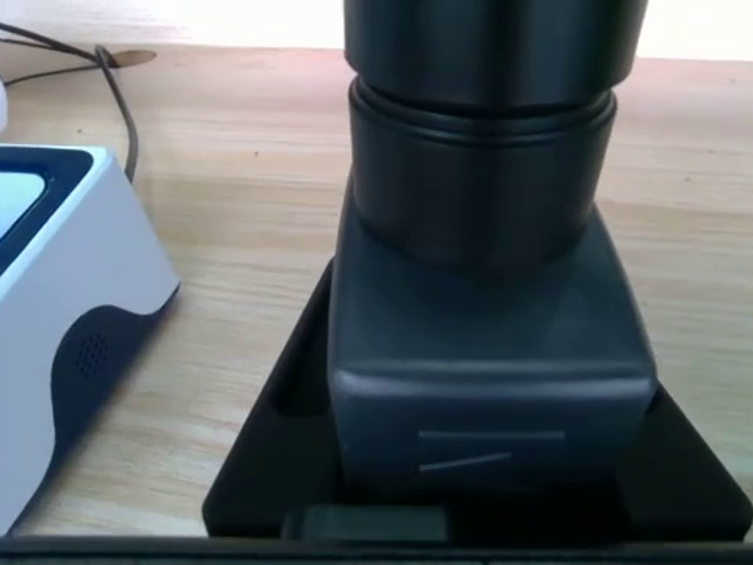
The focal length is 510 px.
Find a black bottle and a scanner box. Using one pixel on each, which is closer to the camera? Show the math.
Black bottle: pixel (477, 314), depth ≈ 6.5 cm
Scanner box: pixel (5, 298), depth ≈ 13.8 cm
Comparison: 6.5 < 13.8
Closer: black bottle
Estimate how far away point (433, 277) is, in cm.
6.9
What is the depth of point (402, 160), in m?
0.064
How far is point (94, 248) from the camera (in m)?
0.169
